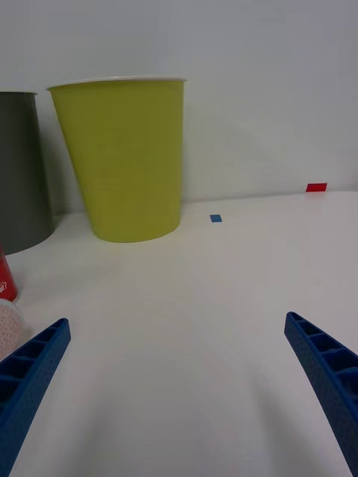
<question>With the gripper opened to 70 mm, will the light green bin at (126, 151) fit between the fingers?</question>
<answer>no</answer>
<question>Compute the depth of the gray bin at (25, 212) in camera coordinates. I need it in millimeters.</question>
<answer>453 mm</answer>
